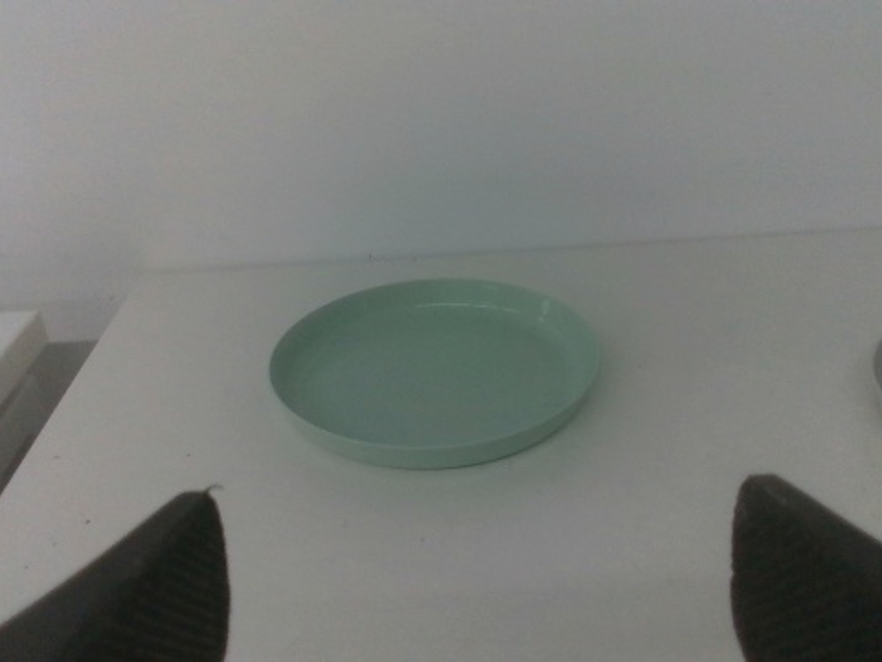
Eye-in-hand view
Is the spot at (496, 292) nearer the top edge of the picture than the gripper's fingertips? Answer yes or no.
yes
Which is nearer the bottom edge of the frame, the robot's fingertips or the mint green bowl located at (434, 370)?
the robot's fingertips
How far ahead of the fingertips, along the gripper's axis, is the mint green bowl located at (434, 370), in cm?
34.3 cm
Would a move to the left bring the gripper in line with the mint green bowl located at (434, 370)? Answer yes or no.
yes
